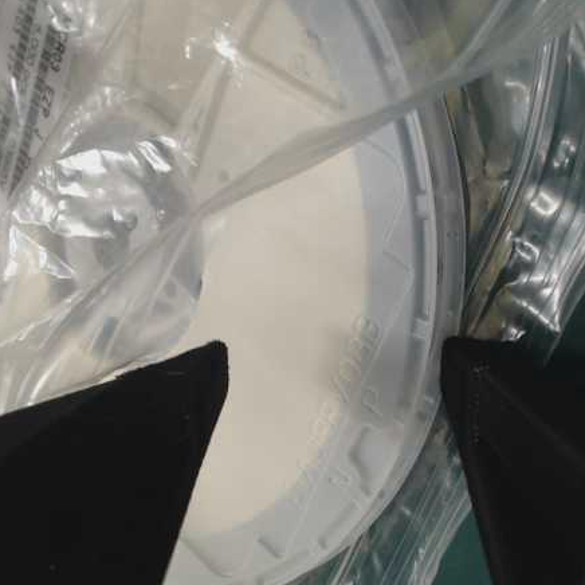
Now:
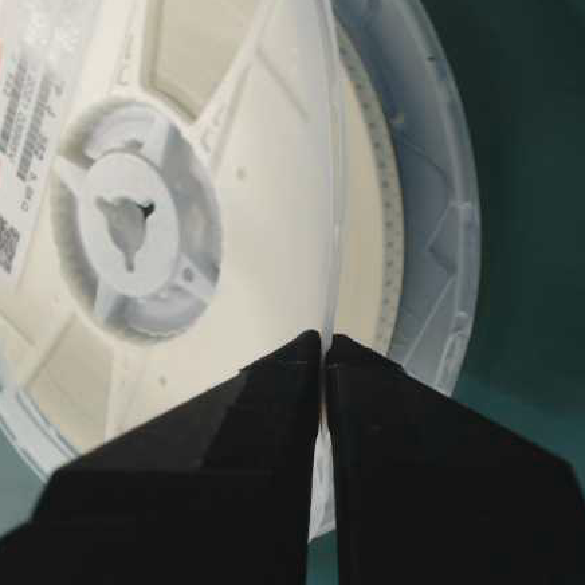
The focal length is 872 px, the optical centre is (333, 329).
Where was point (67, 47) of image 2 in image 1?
out of view
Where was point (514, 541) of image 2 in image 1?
on the gripper
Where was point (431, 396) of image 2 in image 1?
on the gripper
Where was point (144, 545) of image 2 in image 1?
on the gripper
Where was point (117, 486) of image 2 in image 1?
on the gripper
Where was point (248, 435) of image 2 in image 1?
on the gripper
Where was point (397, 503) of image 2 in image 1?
on the gripper
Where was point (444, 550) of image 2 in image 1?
on the gripper
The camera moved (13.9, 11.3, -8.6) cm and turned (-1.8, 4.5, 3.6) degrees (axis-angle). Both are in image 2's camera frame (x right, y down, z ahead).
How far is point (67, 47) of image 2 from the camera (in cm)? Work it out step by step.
Match in image 1: out of view, so can't triangulate
Depth by eye ~ 20.9 cm
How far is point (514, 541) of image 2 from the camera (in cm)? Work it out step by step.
Match in image 1: it moves with the camera, so can't triangulate
Depth by eye ~ 7.7 cm
